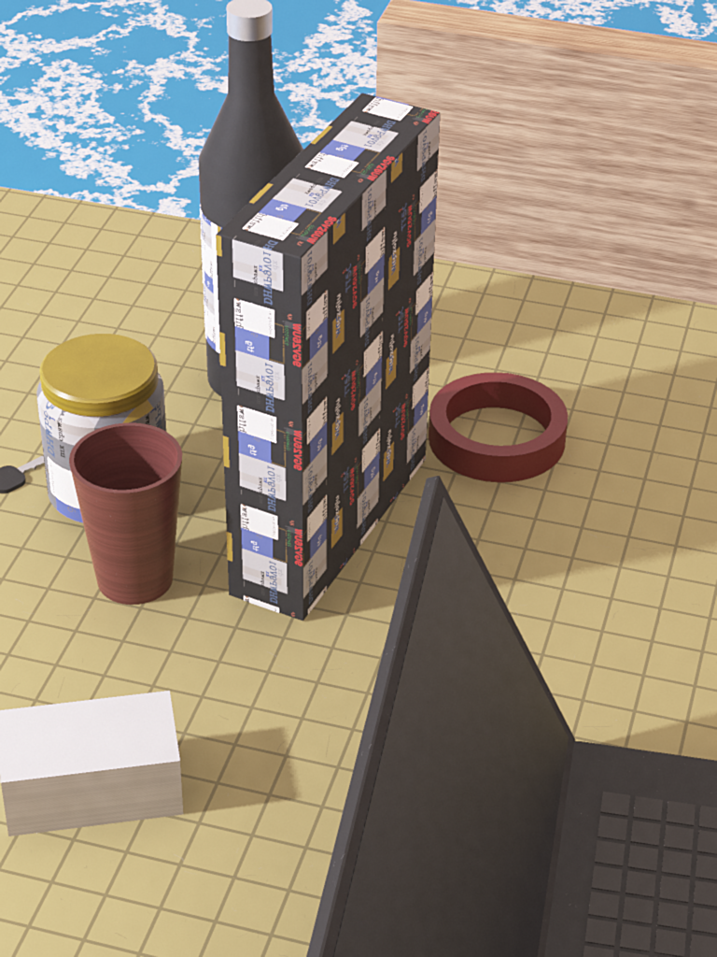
3D distance between the box at pixel (326, 349) and the cup at pixel (129, 517)	0.17 m.
the box at pixel (326, 349) range from camera	1.22 m.
nearest to cam (the point at (305, 64)|the block at pixel (90, 763))	The block at pixel (90, 763).
Euclidean the block at pixel (90, 763)–the point at (161, 363)	0.46 m.
